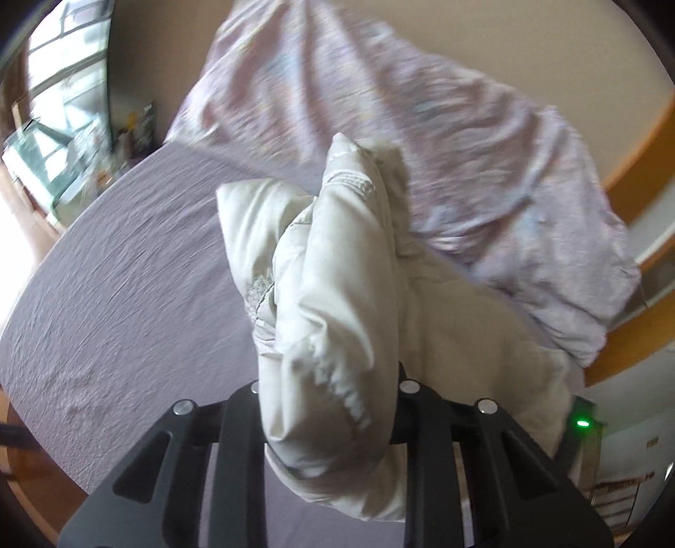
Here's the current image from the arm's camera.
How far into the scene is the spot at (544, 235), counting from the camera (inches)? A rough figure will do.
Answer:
14
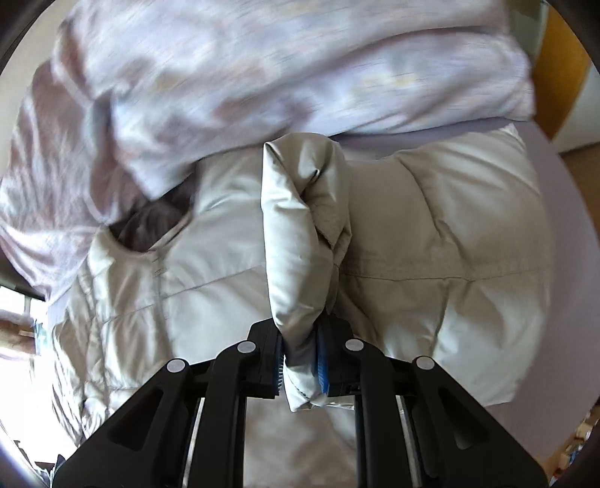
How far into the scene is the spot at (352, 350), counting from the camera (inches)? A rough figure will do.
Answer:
3
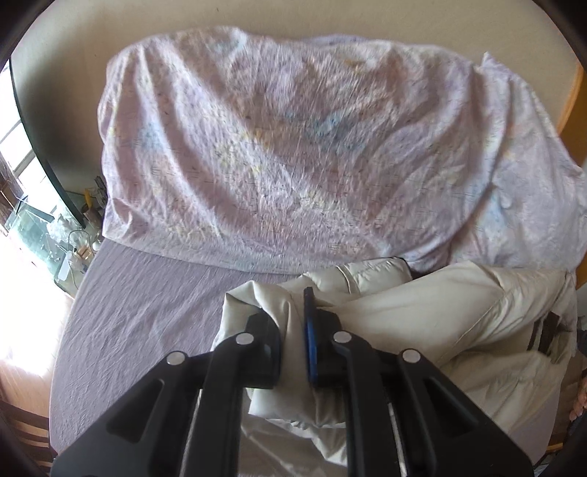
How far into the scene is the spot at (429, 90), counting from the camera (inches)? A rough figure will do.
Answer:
7
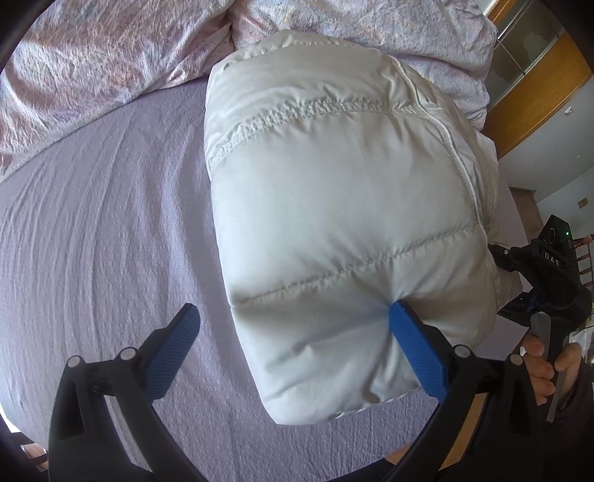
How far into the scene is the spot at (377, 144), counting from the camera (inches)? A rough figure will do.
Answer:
4
